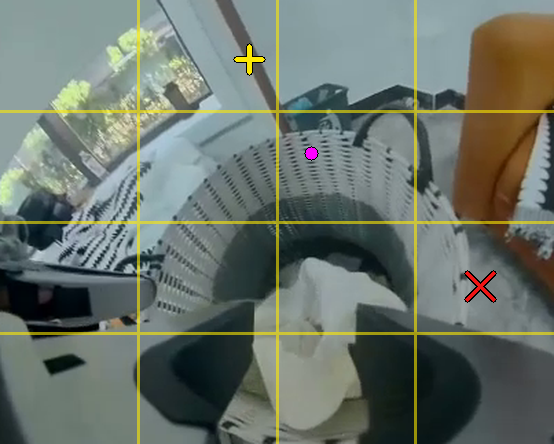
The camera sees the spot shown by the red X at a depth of 39.0 centimetres.
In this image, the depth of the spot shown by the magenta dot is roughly 35.4 centimetres.
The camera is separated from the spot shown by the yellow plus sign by 39.8 centimetres.
